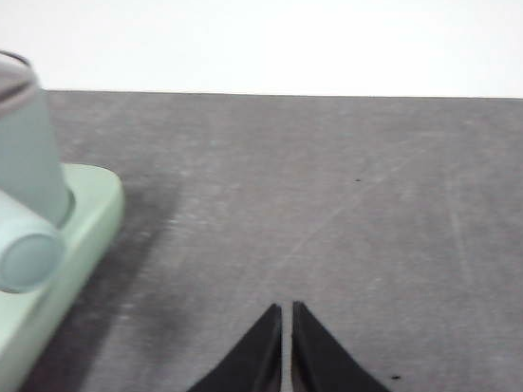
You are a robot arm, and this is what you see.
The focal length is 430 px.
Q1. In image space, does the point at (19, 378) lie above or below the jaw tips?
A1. In the shot, the point at (19, 378) is below the jaw tips.

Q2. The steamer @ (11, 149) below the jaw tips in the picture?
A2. No.

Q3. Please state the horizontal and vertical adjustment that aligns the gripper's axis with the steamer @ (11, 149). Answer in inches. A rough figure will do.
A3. Aligning the claw with the steamer @ (11, 149) in the tool frame takes 6 inches to the left and 1 inch up.

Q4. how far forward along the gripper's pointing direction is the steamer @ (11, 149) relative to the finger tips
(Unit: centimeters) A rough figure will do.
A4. Measured along the approach axis, the fingertips are short of the steamer @ (11, 149) by 12 centimeters.

